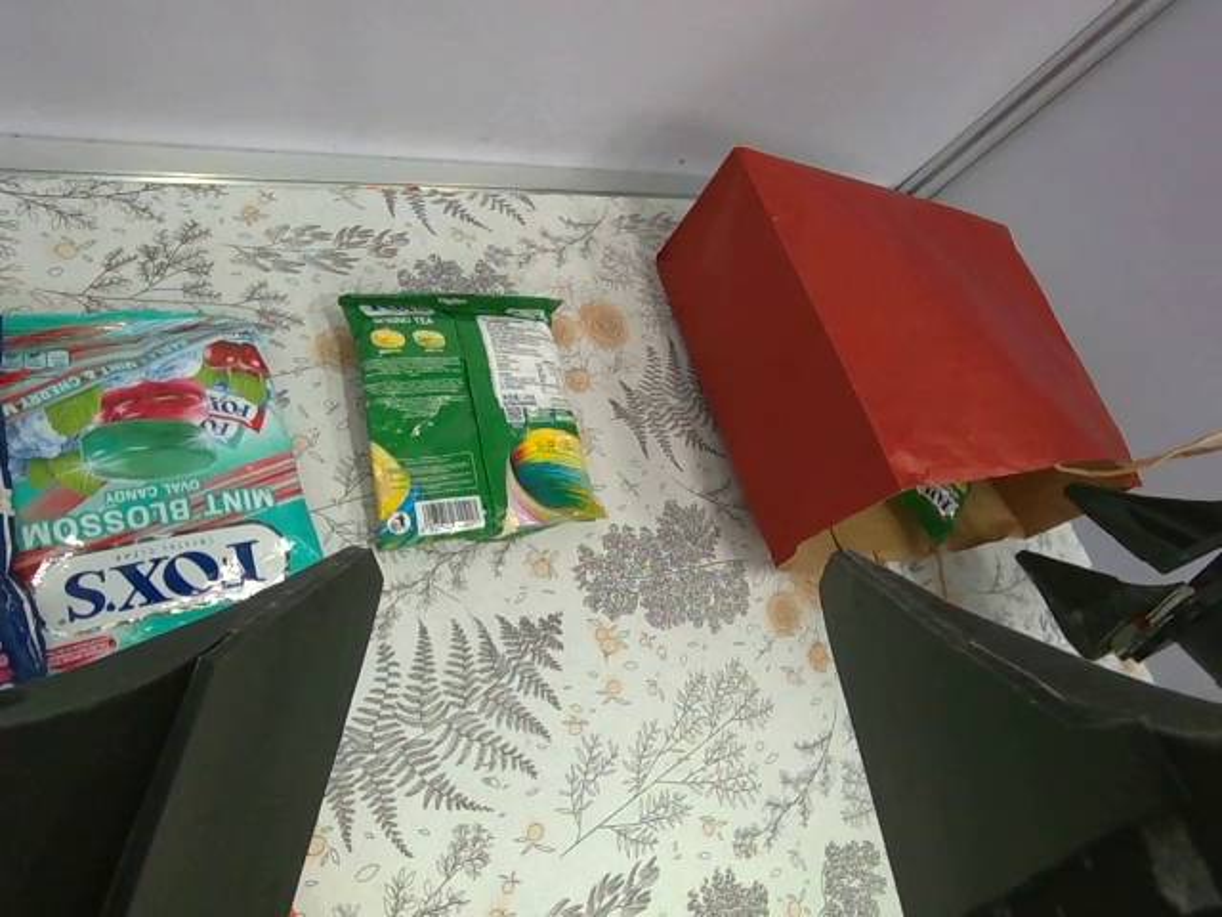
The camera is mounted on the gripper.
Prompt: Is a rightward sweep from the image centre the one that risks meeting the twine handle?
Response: yes

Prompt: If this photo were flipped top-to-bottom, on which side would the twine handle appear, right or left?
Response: right

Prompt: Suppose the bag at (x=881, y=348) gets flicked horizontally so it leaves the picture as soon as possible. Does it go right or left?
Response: right

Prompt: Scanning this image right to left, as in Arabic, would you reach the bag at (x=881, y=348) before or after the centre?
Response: before

